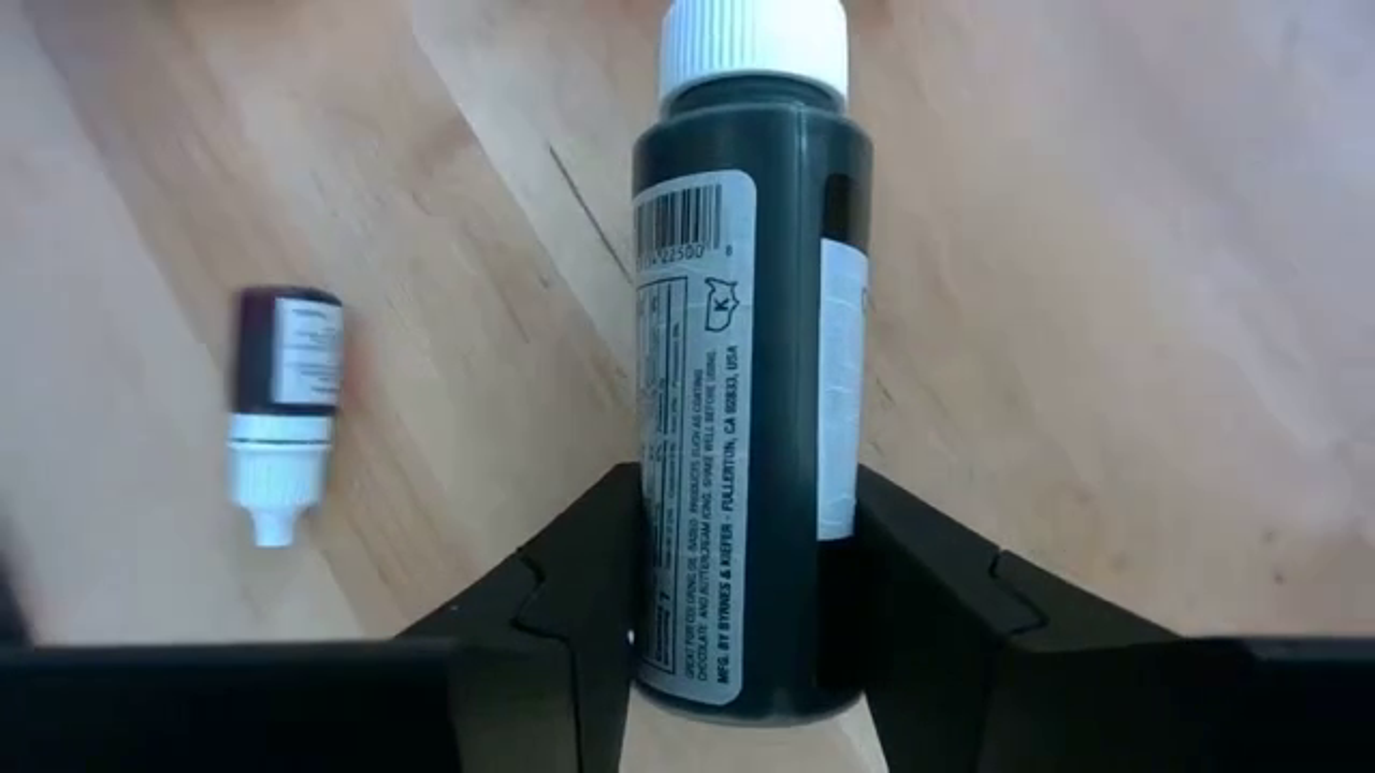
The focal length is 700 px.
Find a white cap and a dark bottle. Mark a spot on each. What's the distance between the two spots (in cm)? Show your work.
White cap: pixel (727, 35), depth ≈ 9.2 cm
Dark bottle: pixel (757, 153), depth ≈ 8.7 cm
Gap across the image ≈ 1.8 cm
Depth gap = 9.2 - 8.7 = 0.5 cm
Straight-line distance = √(gap across the image² + depth gap²) = √(1.8² + 0.5²) = 1.9 cm
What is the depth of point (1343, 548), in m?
0.12
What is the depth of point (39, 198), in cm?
16.3
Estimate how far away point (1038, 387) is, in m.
0.13
